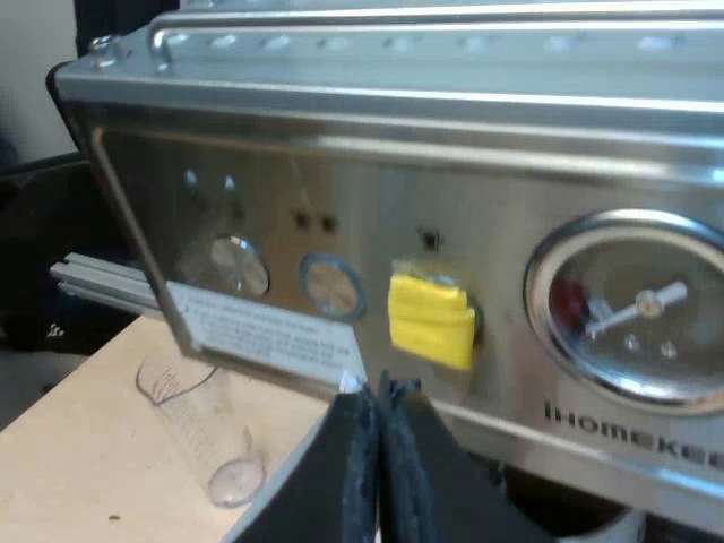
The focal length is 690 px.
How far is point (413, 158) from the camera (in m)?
0.141
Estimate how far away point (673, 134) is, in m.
0.118
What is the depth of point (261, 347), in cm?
20.7
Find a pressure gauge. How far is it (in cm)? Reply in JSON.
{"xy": [634, 311], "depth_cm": 13.7}
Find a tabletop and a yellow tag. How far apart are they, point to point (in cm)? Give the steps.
Tabletop: at (69, 454), depth ≈ 54.4 cm
Yellow tag: at (430, 318), depth ≈ 15.9 cm
Gap in the image plane ≈ 27.9 cm
Depth gap = 54.4 - 15.9 = 38.5 cm
Total distance = √(gap in the image plane² + depth gap²) = √(27.9² + 38.5²) = 47.5 cm
